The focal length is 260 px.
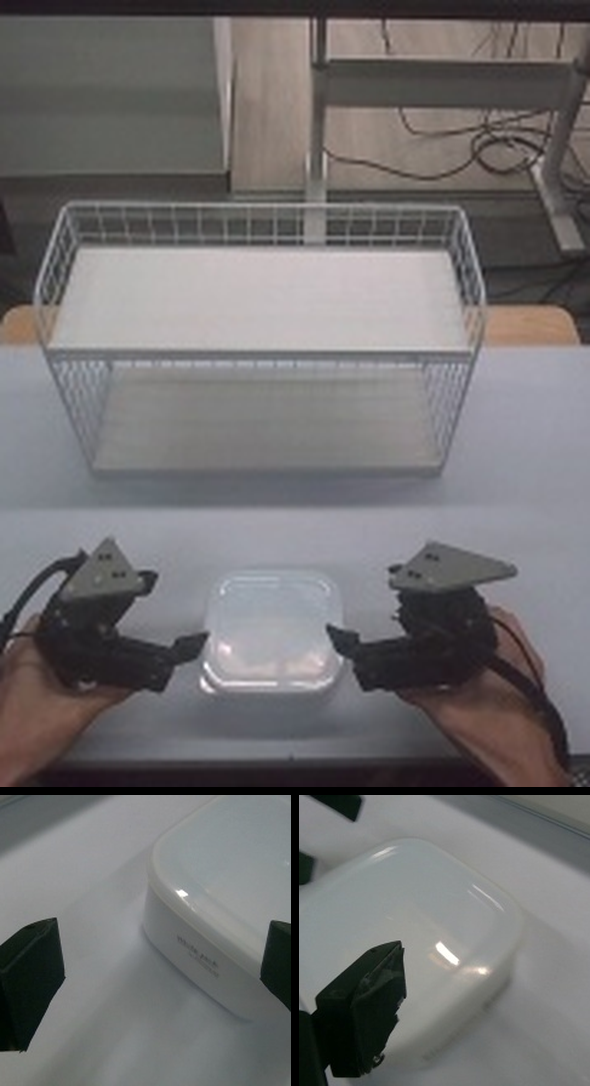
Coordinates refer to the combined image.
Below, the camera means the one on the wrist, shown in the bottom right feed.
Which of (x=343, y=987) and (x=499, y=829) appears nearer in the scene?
(x=343, y=987)

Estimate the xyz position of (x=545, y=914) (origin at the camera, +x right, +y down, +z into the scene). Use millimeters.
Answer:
(83, -22, 207)

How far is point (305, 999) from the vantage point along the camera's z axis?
8.24 inches

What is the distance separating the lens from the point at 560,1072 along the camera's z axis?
0.146 m

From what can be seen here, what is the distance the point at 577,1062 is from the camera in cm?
14.6

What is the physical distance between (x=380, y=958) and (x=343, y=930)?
0.550 feet

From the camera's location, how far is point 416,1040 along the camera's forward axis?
17.6 centimetres

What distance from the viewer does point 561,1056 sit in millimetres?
150

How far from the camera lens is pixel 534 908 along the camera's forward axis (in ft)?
0.699

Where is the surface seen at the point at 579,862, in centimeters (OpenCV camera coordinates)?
(12.6, -7.4, 23.0)

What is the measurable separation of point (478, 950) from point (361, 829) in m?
0.219

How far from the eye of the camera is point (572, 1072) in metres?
0.144

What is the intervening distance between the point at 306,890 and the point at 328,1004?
0.801 ft

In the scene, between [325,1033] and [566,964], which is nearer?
[325,1033]

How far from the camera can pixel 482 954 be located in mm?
200

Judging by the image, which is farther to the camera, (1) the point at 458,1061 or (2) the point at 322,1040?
(1) the point at 458,1061

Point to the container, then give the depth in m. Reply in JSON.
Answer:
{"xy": [397, 935], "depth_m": 0.226}

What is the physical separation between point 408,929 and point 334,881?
0.103 meters
